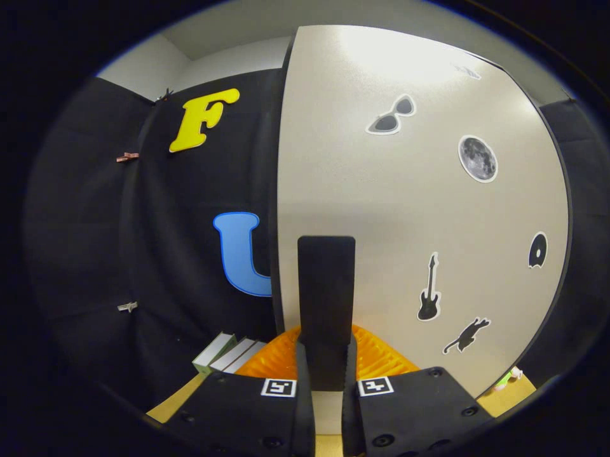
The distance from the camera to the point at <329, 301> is 100 mm.
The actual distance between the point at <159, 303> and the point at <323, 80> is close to 1025 mm.
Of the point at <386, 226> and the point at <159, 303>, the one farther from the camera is the point at <159, 303>.
